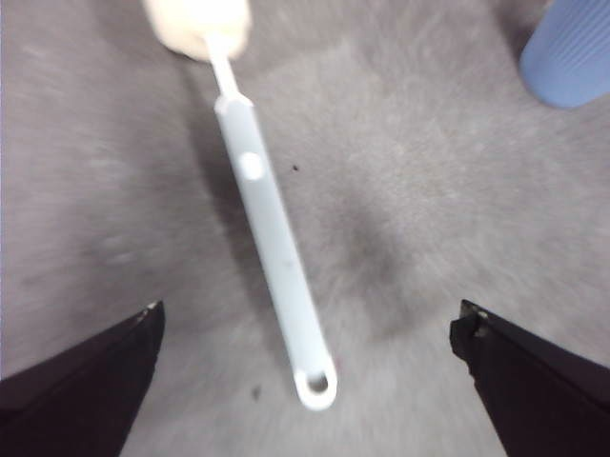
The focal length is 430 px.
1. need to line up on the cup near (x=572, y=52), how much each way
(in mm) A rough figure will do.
146 millimeters to the right, 79 millimeters up.
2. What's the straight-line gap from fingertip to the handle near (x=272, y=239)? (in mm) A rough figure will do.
86 millimeters.
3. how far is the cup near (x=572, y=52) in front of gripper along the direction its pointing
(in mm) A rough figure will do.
148 millimeters.
